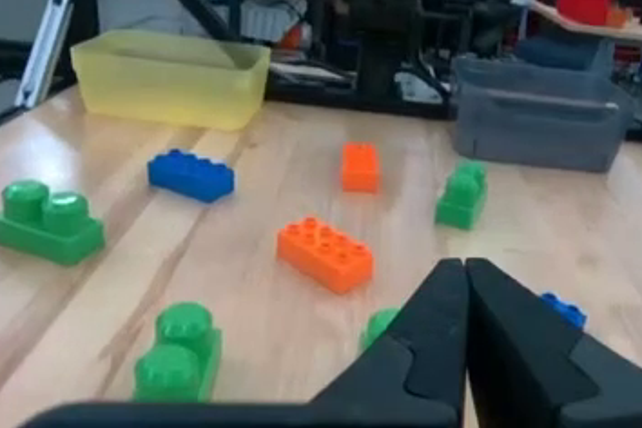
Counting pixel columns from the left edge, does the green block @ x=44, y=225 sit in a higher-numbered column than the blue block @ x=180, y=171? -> no
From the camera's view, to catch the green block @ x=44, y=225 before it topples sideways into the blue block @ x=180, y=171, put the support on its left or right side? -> right
